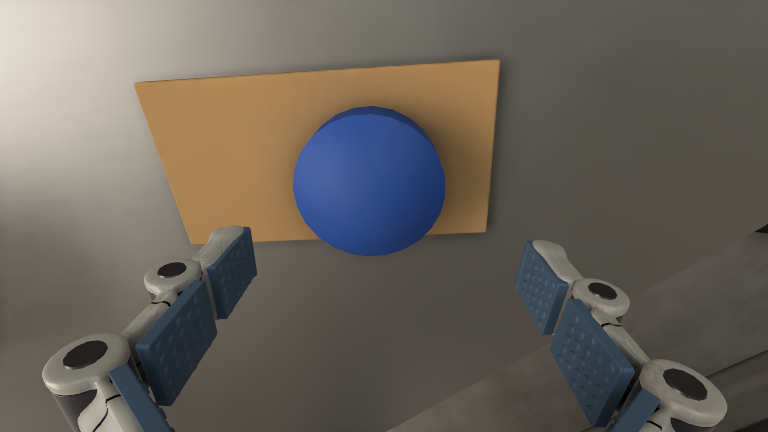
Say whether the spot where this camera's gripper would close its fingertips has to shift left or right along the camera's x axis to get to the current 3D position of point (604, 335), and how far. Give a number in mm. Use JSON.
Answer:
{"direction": "right", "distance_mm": 56}

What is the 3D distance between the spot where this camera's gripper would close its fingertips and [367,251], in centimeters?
9.0

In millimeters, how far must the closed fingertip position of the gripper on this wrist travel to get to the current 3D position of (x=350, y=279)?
160

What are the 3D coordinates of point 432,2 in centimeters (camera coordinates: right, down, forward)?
(2.8, -12.5, 20.1)

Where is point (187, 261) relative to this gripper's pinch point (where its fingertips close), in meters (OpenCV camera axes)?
(-0.064, -0.002, -0.030)

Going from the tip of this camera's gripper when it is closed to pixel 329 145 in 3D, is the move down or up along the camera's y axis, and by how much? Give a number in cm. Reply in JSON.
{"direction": "up", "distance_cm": 5.6}

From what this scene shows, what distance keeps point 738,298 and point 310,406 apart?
1.610 m

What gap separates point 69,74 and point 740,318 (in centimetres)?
191.5

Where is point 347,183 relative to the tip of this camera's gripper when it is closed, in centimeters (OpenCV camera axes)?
(-2.2, -3.5, 5.6)

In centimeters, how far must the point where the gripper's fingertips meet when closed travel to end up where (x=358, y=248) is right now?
8.7

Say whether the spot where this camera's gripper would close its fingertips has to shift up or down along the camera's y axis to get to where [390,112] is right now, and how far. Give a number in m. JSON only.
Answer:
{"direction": "up", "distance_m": 0.079}

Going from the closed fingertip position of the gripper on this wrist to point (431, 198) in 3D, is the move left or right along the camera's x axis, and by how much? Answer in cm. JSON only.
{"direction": "right", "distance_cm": 2.8}

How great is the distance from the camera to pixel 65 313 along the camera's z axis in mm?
315

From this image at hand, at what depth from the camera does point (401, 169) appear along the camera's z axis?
0.195 meters

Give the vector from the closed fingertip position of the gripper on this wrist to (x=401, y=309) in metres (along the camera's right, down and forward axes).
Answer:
(0.014, 0.067, 0.166)

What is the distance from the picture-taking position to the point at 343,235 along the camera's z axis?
0.705ft

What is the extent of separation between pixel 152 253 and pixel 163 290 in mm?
224

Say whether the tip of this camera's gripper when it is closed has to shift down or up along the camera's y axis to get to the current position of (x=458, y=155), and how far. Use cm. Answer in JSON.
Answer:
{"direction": "up", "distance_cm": 5.7}

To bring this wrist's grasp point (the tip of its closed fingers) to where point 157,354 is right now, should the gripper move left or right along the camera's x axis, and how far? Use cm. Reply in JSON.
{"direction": "left", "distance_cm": 5.6}

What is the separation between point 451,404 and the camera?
1527mm
